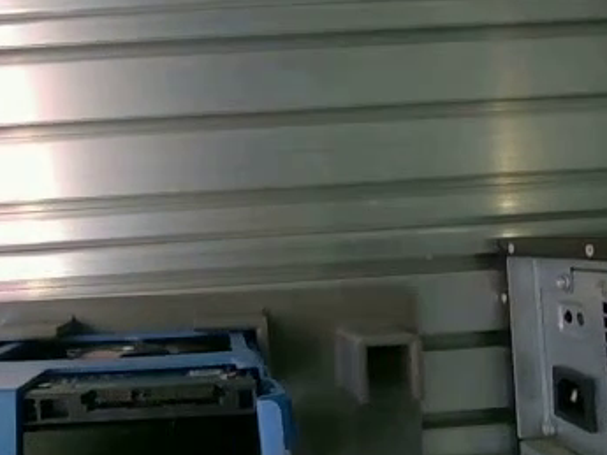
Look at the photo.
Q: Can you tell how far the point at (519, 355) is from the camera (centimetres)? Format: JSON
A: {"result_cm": 36.1}
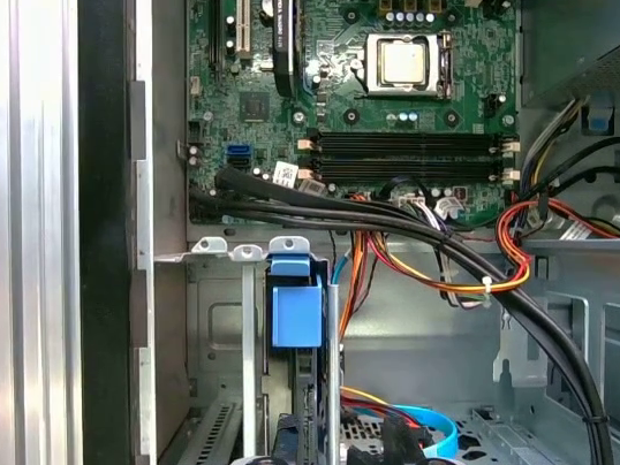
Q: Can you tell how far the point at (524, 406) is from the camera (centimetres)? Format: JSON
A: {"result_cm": 32.6}
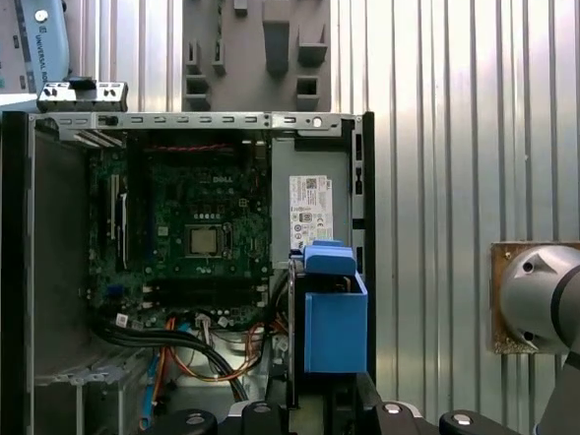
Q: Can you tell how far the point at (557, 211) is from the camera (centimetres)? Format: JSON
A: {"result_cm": 55.6}
